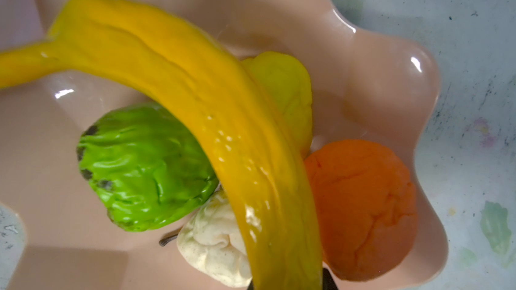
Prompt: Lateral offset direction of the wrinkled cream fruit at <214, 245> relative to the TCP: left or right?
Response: Left

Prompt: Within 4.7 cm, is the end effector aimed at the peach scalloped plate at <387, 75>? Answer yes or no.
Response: No

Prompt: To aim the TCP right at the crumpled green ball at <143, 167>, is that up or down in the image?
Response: Up

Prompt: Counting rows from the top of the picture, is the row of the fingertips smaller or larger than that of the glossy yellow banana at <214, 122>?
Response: Larger

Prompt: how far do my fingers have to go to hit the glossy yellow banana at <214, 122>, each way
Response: Left by 2.0 cm; up by 7.0 cm; back by 0.4 cm

